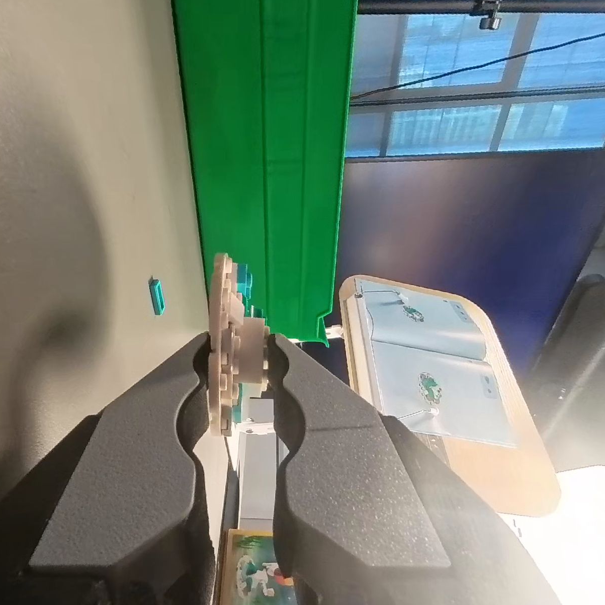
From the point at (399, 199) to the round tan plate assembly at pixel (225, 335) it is 143 centimeters.
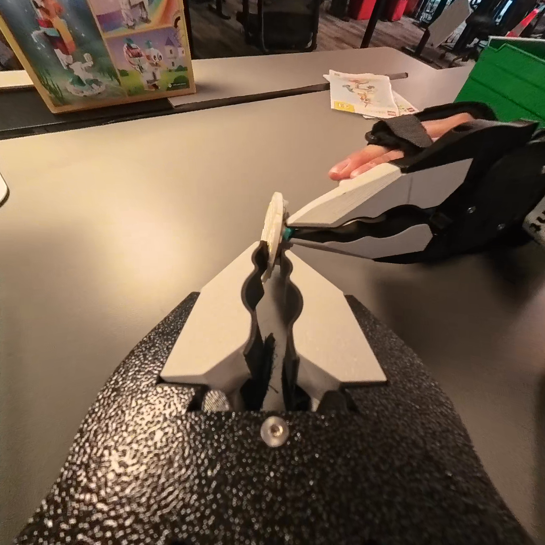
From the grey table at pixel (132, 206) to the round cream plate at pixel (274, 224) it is 17 centimeters.
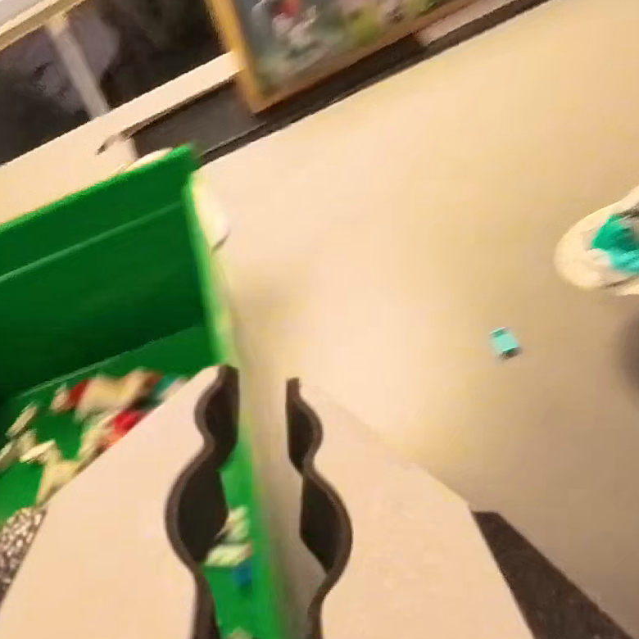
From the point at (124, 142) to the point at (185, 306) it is 28 centimeters.
